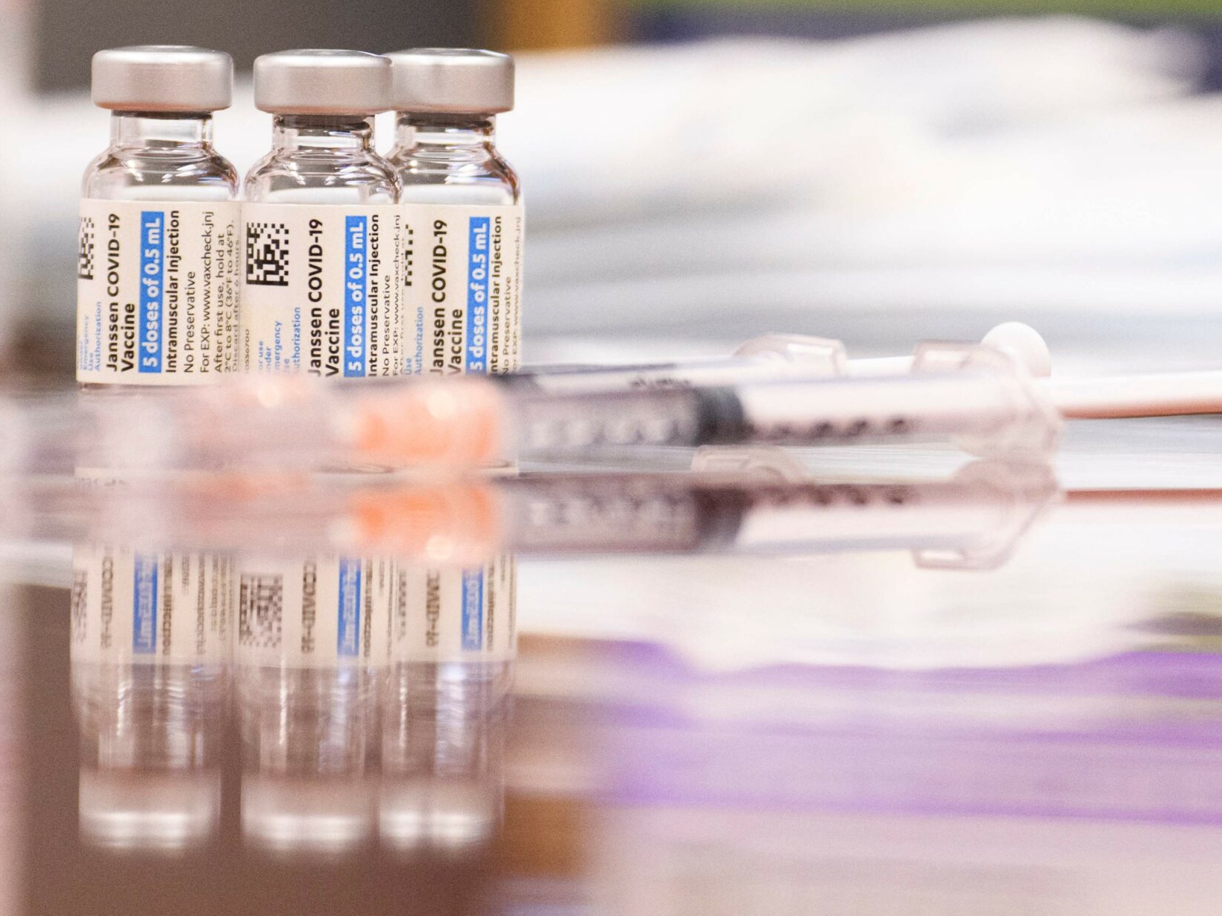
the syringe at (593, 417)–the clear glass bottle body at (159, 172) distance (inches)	2.3
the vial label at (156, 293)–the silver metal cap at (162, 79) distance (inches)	0.9
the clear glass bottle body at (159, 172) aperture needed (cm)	1.5
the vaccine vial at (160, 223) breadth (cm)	1.6
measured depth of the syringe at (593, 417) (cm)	29.4
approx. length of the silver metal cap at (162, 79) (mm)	14
